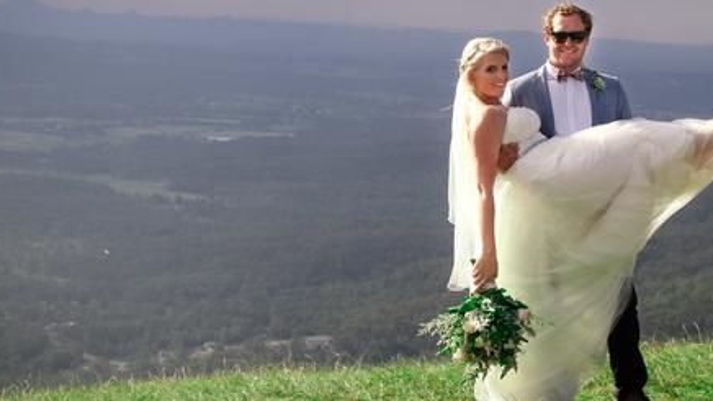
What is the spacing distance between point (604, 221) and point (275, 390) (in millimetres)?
3698

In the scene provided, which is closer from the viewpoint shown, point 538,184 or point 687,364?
point 538,184

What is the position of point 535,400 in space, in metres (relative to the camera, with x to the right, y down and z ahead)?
(1.22, 1.36, 8.21)

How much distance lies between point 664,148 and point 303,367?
5.75 metres

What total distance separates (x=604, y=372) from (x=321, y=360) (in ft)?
16.3

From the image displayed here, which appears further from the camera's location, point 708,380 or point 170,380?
point 170,380

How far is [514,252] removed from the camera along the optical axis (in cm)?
821

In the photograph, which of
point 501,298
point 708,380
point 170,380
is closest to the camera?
point 501,298

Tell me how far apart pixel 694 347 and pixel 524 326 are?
4316 mm

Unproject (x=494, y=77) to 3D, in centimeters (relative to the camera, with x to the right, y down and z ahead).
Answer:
(92, -81, 800)

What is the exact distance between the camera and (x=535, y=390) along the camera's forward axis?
26.9 ft

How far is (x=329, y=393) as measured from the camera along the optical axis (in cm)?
998

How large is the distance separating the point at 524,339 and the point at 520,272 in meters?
0.57

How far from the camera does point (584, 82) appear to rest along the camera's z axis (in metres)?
8.45

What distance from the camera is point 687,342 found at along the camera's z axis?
1252cm

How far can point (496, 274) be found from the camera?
795cm

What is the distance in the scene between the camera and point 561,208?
8.11 metres

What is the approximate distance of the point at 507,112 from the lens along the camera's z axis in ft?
26.5

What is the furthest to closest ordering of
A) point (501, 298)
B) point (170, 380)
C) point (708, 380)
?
1. point (170, 380)
2. point (708, 380)
3. point (501, 298)

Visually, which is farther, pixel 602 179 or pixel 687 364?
pixel 687 364

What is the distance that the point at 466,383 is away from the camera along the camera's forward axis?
9901mm

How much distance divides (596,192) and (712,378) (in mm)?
2465

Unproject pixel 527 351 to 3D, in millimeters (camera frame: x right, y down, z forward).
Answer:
(1163, 1024, 8207)
